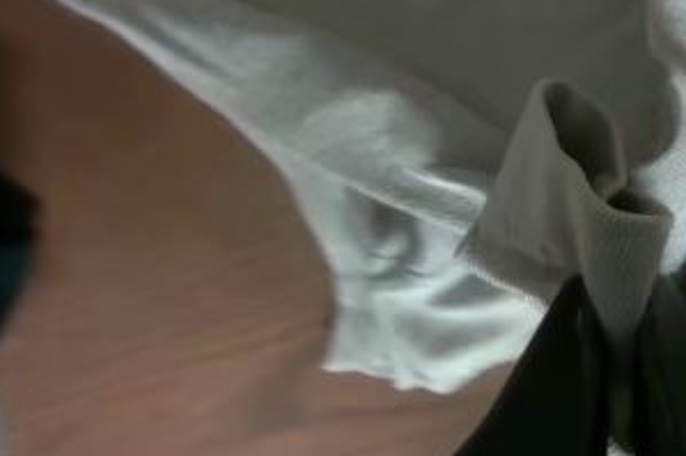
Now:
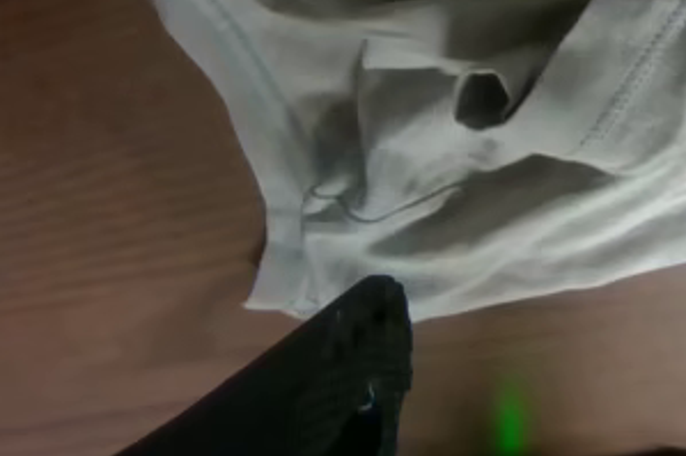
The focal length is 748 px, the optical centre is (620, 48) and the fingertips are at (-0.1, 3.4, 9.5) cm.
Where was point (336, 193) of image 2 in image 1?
[394, 252]
